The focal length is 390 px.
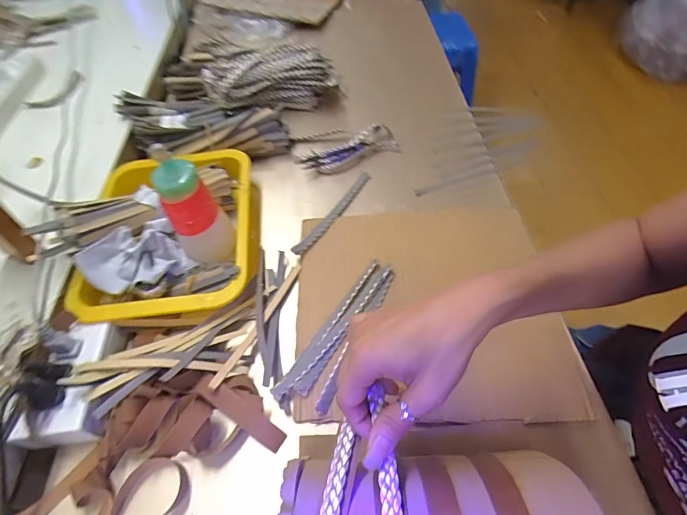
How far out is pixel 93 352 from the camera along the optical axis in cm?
40.7

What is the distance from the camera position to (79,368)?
1.242 feet

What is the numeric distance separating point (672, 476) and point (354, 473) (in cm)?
21.6

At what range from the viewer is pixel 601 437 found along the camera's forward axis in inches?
14.17

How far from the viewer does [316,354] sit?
1.344 ft

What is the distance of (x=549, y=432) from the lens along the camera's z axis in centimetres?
36.4

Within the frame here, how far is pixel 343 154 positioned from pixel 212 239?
9.18 inches

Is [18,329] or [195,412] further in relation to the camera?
[18,329]

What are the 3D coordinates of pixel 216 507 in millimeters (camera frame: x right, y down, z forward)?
(-113, 221, 349)

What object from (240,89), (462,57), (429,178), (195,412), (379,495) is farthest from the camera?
(462,57)

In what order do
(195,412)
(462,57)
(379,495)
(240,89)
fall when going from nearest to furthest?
(379,495), (195,412), (240,89), (462,57)

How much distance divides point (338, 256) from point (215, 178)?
0.193 m

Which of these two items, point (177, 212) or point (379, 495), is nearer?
point (379, 495)

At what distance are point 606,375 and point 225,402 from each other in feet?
1.263

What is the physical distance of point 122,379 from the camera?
371 mm

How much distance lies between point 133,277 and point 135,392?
0.429 feet

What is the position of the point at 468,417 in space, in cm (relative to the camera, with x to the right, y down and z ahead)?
(11.8, 15.2, 37.4)

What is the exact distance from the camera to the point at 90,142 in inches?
24.05

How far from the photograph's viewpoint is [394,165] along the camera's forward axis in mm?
591

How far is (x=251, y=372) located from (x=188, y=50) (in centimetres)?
69.5

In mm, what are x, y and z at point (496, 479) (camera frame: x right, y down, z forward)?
(104, 151, 268)

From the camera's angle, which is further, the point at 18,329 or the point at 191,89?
the point at 191,89

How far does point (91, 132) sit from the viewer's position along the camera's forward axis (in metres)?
0.618
